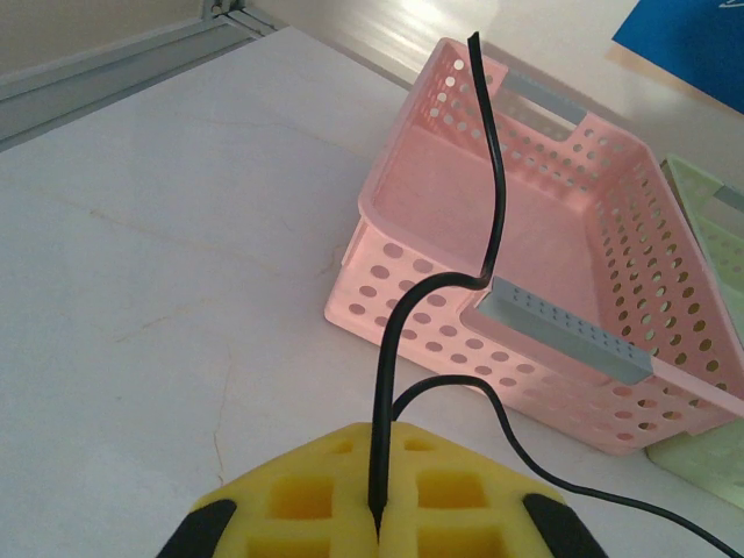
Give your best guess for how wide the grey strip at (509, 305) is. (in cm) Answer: approx. 1.6 centimetres
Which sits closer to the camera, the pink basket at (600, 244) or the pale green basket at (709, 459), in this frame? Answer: the pale green basket
